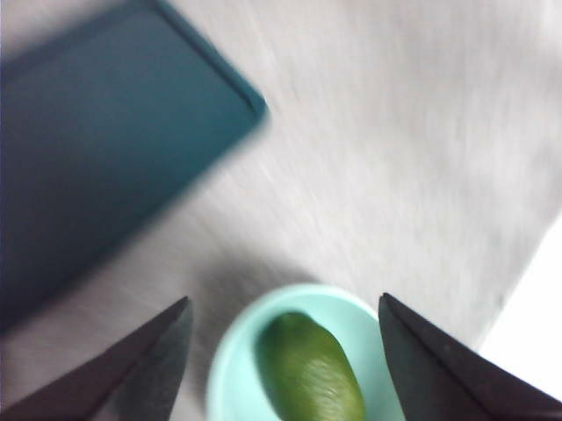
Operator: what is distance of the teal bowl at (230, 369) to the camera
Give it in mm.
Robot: About 256 mm
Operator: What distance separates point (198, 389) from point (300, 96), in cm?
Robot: About 24.1 cm
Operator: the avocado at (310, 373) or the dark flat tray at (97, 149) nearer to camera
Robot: The avocado
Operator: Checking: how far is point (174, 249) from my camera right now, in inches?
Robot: About 10.9 in
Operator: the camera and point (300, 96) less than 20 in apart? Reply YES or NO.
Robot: YES
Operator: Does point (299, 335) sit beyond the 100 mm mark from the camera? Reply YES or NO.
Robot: YES
